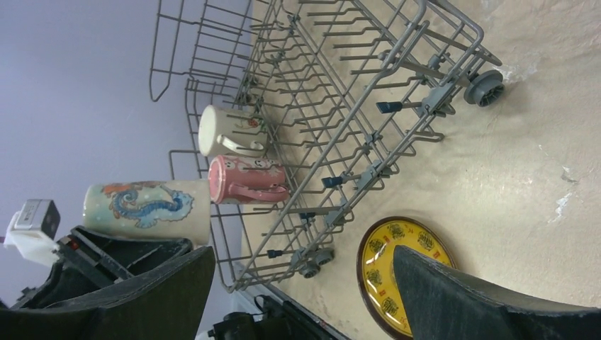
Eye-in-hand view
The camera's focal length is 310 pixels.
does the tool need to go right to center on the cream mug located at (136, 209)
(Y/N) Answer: N
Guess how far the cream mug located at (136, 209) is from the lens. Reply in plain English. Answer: About 36.4cm from the camera.
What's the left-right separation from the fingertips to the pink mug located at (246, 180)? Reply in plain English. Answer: Estimate: 9.6cm left.
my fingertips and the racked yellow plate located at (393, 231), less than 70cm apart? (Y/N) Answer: Y
